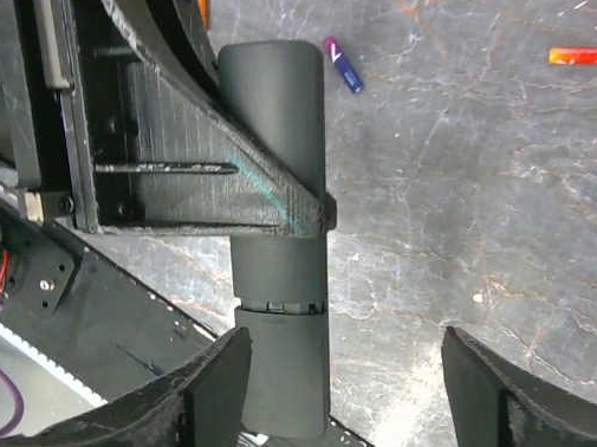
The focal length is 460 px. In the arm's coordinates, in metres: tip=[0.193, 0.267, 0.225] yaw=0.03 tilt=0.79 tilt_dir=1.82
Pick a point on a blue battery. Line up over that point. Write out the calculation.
Blue battery: at (342, 62)
Where the gripper would land: (404, 272)
Gap right in the picture ≈ -0.045 m
Gap up in the picture ≈ 0.155 m
Picture right, in the arm's axes = (cos(yaw), sin(yaw)) = (cos(0.03), sin(0.03)) = (1.000, 0.030)
Picture up, in the arm's axes = (-sin(yaw), cos(yaw)) = (-0.030, 1.000)
Move = gap right * picture right + gap up * picture up = -0.045 * (1.000, 0.030) + 0.155 * (-0.030, 1.000) = (-0.050, 0.154) m
New position = tip + move = (0.193, 0.267) + (-0.050, 0.154) = (0.143, 0.421) m
Length of the move = sqrt((-0.050)^2 + 0.154^2) = 0.162 m
Lined up before moving (within 0.02 m)? 0.162 >= 0.02, so no
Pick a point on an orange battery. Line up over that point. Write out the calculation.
Orange battery: at (559, 54)
Where the gripper would land: (404, 272)
Gap right in the picture ≈ 0.105 m
Gap up in the picture ≈ 0.151 m
Picture right, in the arm's axes = (cos(yaw), sin(yaw)) = (cos(0.03), sin(0.03)) = (1.000, 0.030)
Picture up, in the arm's axes = (-sin(yaw), cos(yaw)) = (-0.030, 1.000)
Move = gap right * picture right + gap up * picture up = 0.105 * (1.000, 0.030) + 0.151 * (-0.030, 1.000) = (0.100, 0.154) m
New position = tip + move = (0.193, 0.267) + (0.100, 0.154) = (0.293, 0.421) m
Length of the move = sqrt(0.100^2 + 0.154^2) = 0.184 m
Lined up before moving (within 0.02 m)? 0.184 >= 0.02, so no
